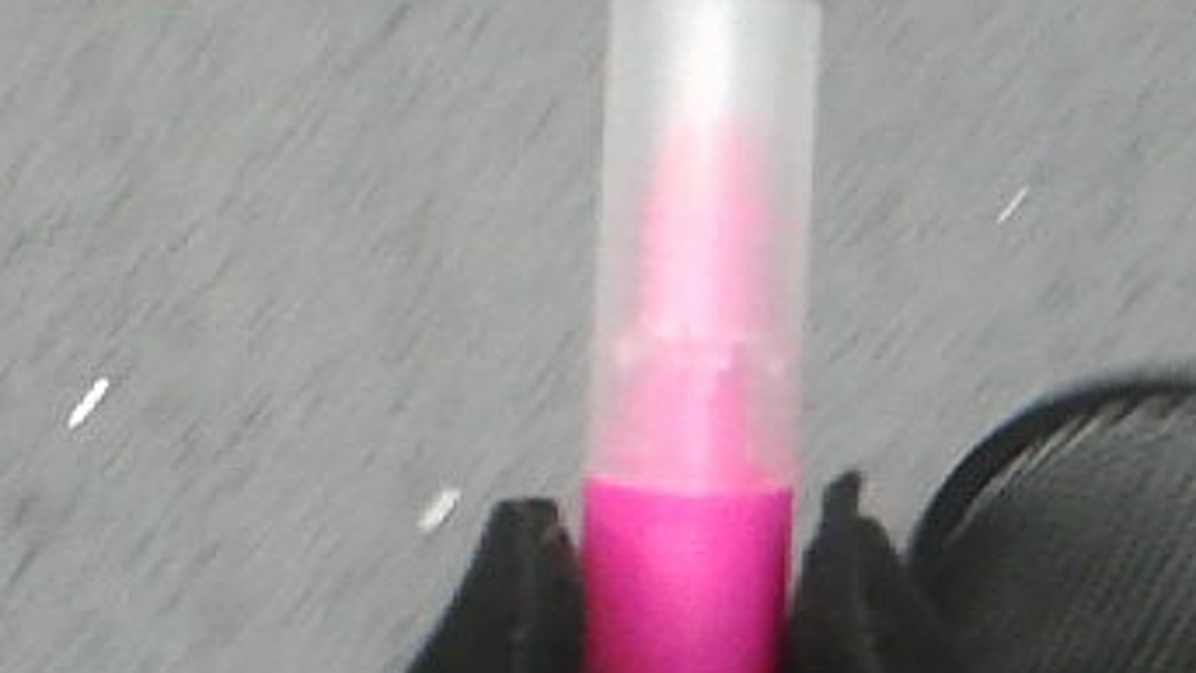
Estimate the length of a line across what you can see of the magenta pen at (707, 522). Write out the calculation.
Real span ≈ 1.3 cm
Endpoints: (583, 515), (788, 528)
Span in the image = √((788 − 583)² + (528 − 515)²) = 205 px
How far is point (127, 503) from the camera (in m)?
0.326
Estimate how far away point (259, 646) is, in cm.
30.9
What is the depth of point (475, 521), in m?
0.328
